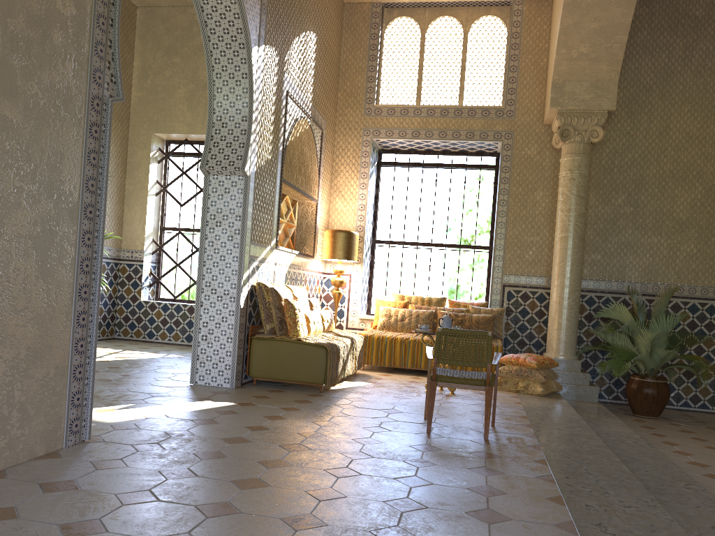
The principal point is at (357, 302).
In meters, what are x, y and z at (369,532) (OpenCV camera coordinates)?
(0.08, 1.47, 3.95)

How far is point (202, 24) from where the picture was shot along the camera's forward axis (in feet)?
28.2

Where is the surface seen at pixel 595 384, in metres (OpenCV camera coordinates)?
(4.93, 1.69, 12.81)

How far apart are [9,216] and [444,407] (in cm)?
603

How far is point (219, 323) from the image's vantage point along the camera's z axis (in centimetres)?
905

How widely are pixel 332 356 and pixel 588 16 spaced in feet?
24.9

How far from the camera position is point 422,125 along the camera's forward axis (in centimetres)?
1348

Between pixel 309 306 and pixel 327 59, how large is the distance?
212 inches

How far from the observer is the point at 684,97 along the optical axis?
12.5 m

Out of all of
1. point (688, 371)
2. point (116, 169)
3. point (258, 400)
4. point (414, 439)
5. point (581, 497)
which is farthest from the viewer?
point (116, 169)

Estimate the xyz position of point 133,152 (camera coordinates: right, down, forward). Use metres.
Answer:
(-5.36, -3.59, 14.80)

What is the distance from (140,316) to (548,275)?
9.40 metres

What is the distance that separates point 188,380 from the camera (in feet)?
31.3

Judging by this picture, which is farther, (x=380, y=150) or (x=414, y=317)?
(x=380, y=150)

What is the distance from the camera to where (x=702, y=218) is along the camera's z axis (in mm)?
12427

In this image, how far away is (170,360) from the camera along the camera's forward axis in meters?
11.7

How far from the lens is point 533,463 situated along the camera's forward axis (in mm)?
6008

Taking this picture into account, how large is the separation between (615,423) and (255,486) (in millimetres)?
6798

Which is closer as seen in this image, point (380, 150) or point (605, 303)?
point (605, 303)

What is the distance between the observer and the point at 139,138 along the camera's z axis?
14770mm

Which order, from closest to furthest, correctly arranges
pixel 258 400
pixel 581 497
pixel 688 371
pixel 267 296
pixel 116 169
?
pixel 581 497 → pixel 258 400 → pixel 267 296 → pixel 688 371 → pixel 116 169

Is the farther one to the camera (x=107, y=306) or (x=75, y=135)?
(x=107, y=306)

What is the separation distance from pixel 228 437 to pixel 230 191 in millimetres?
4178
